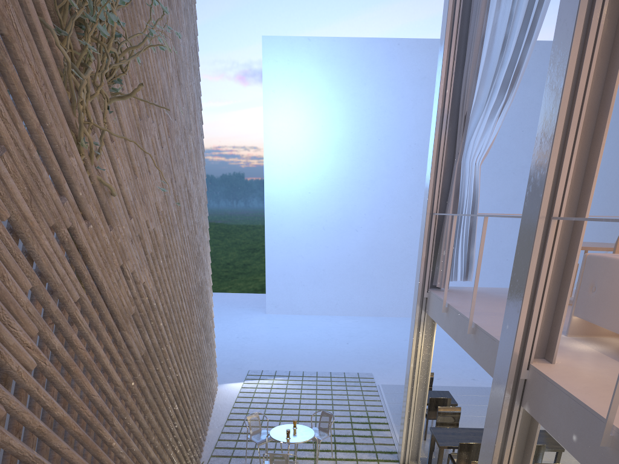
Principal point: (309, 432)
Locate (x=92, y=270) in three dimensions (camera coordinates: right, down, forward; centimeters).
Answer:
(-69, -51, 158)

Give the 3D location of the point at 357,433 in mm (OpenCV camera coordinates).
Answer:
(444, 15, 4600)

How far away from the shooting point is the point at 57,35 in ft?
4.42

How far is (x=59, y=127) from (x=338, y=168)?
8.42 metres

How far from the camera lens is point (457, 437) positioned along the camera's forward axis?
12.4ft

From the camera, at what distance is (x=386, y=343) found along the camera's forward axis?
7.80 meters

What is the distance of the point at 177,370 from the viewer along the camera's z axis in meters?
3.04

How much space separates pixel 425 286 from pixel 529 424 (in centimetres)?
181

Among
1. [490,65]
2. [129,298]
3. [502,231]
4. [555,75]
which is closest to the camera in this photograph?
[555,75]

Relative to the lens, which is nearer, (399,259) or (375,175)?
(375,175)

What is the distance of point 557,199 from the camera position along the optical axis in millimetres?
1574

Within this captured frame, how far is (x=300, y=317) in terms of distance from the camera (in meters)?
9.54

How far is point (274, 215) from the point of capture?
905 cm

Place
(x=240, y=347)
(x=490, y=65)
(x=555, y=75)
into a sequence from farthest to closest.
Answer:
(x=240, y=347)
(x=490, y=65)
(x=555, y=75)

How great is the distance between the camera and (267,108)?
837 cm

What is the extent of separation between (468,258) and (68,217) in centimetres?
274

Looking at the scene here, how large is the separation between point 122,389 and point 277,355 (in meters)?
5.27

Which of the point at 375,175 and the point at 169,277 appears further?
the point at 375,175

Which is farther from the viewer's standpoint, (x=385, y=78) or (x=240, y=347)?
(x=385, y=78)

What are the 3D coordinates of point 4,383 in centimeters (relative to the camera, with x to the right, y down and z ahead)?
(-69, -11, 113)

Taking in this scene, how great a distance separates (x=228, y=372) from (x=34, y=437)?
507cm

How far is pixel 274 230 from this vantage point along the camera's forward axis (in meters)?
9.15

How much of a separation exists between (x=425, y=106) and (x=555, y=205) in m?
8.31
